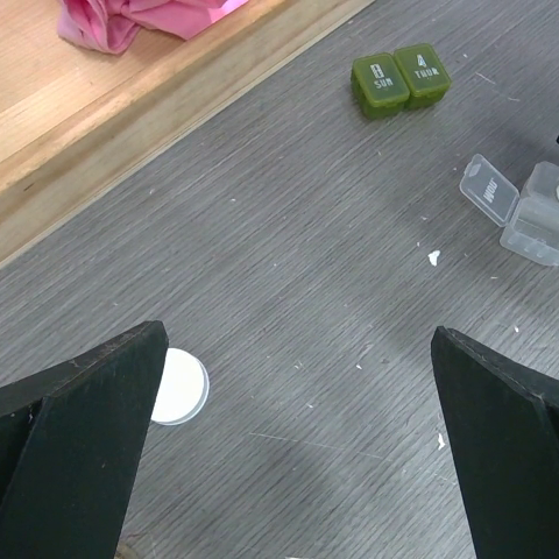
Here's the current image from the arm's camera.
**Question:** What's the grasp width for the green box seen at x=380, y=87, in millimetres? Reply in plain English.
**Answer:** The green box seen at x=380, y=87 measures 32 millimetres across.

